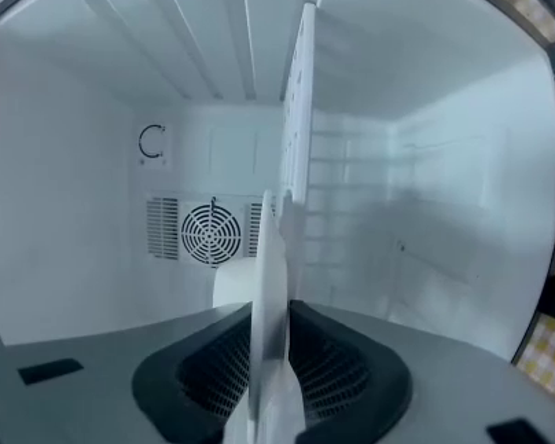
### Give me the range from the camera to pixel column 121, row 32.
About 3.5 inches from the camera.

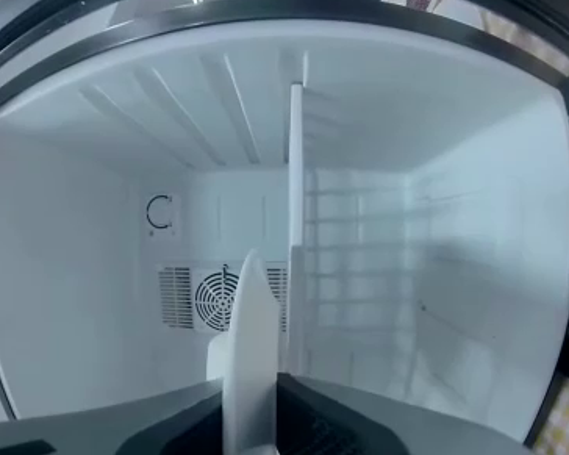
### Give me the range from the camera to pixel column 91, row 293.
About 8.2 inches from the camera.

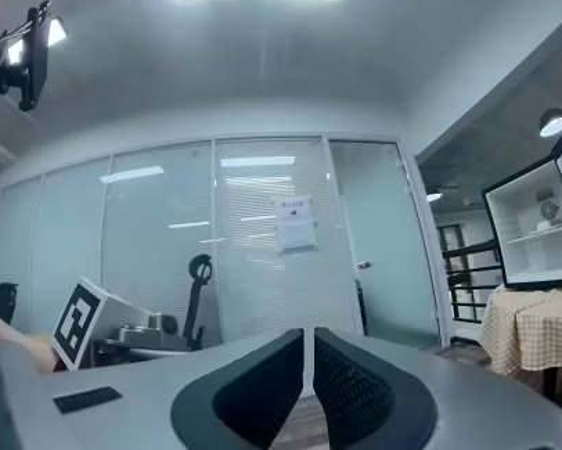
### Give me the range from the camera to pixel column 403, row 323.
About 69.3 inches from the camera.

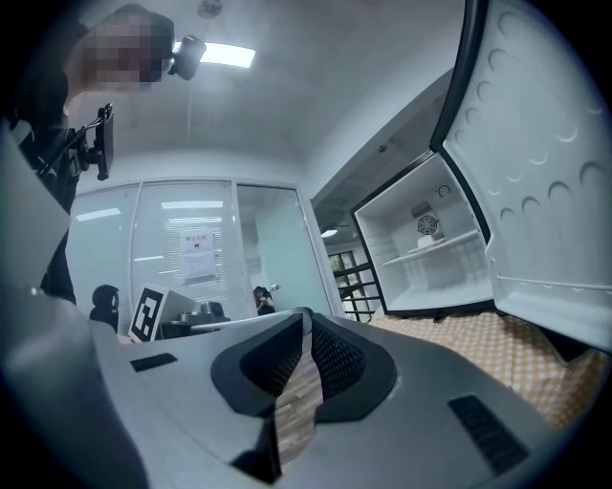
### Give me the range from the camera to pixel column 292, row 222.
About 77.4 inches from the camera.

